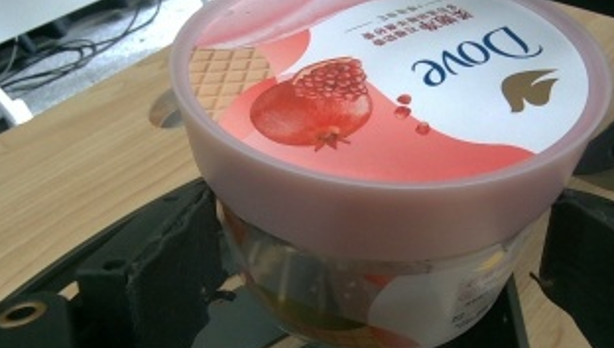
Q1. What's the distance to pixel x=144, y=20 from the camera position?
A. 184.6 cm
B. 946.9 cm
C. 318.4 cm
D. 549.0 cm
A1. A

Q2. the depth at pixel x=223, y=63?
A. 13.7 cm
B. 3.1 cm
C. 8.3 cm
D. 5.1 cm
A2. C

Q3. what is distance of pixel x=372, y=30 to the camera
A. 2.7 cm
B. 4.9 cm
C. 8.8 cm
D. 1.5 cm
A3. C

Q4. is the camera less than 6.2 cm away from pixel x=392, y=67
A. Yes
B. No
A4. B

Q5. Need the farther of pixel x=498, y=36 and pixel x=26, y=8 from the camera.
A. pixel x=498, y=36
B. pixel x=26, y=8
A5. B

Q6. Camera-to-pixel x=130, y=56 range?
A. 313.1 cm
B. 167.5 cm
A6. B

